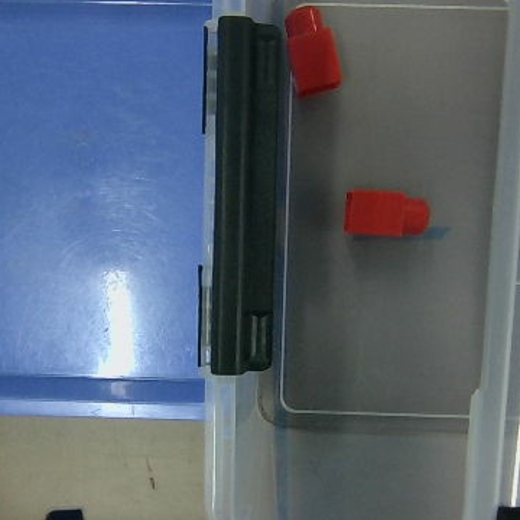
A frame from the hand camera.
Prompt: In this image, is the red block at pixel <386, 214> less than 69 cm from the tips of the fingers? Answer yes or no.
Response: yes

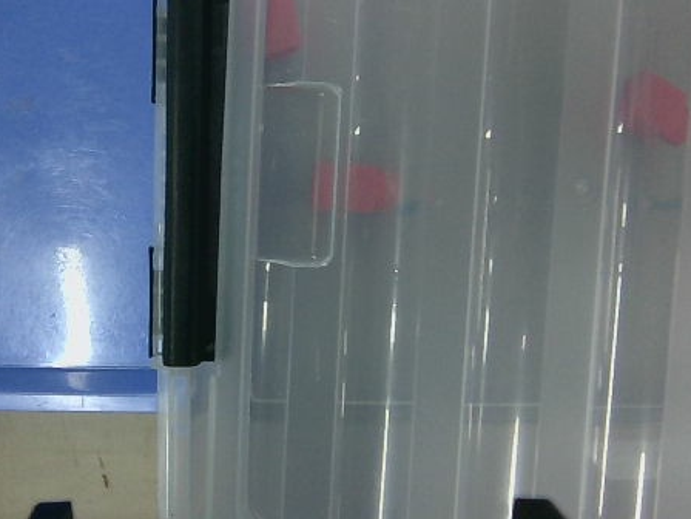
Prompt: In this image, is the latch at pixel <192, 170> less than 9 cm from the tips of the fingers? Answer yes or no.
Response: no

